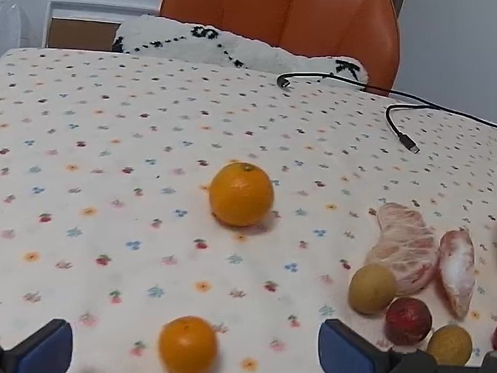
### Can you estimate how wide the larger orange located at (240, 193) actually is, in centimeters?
3.9cm

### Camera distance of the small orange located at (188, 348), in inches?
6.9in

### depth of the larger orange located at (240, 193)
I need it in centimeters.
25.5cm

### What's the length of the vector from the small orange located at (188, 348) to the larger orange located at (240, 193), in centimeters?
10.8cm

